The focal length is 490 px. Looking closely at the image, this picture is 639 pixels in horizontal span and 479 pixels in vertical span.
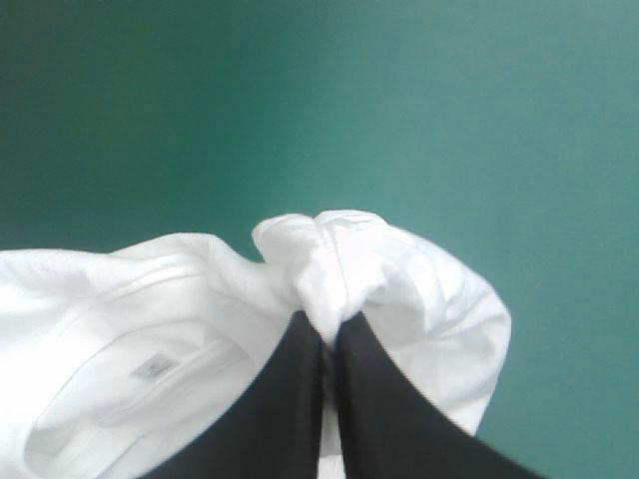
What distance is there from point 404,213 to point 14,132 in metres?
0.237

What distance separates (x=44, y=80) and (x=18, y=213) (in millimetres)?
88

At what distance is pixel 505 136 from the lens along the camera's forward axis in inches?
10.96

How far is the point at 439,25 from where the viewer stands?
305 mm

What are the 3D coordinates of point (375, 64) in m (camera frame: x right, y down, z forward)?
(0.035, -0.092, 0.299)

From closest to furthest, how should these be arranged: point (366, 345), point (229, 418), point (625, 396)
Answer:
point (229, 418)
point (366, 345)
point (625, 396)

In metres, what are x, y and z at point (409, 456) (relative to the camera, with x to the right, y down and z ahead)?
(0.012, 0.031, 0.063)

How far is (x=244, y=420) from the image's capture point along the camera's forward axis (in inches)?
2.91

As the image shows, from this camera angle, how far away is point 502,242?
0.851 feet

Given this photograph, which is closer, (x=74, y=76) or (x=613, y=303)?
(x=613, y=303)

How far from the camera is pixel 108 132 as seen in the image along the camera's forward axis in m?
0.296

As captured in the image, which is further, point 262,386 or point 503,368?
point 503,368

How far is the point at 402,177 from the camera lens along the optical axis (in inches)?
10.80

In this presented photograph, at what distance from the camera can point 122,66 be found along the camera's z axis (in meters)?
0.310

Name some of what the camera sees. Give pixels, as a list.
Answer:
- small grey neck label (151,367)

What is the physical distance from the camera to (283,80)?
0.300m

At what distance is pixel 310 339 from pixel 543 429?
18.3cm
